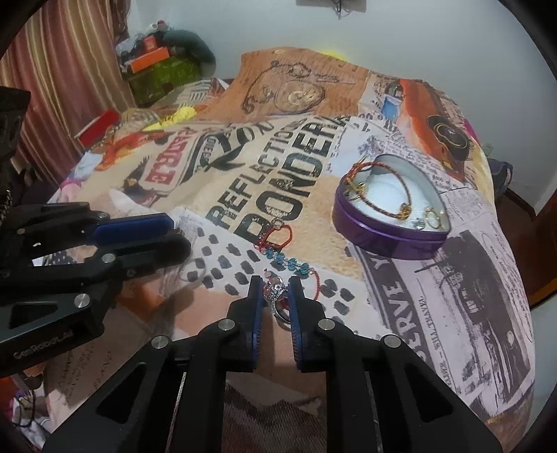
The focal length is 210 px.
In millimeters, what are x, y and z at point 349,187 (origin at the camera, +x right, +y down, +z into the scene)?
(60, -33, 154)

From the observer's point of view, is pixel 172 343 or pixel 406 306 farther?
pixel 406 306

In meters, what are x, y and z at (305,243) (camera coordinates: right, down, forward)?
(0.026, 0.010, 0.163)

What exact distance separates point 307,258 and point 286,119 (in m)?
0.252

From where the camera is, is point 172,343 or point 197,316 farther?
point 197,316

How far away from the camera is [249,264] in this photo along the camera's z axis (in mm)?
153

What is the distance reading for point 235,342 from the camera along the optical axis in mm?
66

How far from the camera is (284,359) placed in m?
0.108

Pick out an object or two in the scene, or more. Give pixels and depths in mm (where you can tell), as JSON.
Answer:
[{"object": "jewelled silver ring", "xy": [277, 296]}, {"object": "bracelet", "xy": [379, 188]}, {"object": "purple heart-shaped tin", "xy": [391, 212], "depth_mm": 150}, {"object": "striped curtain", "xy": [62, 70]}]

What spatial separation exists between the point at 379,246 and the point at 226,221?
122 mm

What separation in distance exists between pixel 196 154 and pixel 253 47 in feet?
4.539

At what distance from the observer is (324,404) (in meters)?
0.086

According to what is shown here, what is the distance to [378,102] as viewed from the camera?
0.400 metres

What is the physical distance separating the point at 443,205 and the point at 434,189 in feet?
0.064

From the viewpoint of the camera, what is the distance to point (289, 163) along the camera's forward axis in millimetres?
224

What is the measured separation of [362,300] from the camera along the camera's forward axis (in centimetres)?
12.8

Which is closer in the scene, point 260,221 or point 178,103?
point 260,221

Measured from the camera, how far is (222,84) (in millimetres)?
789
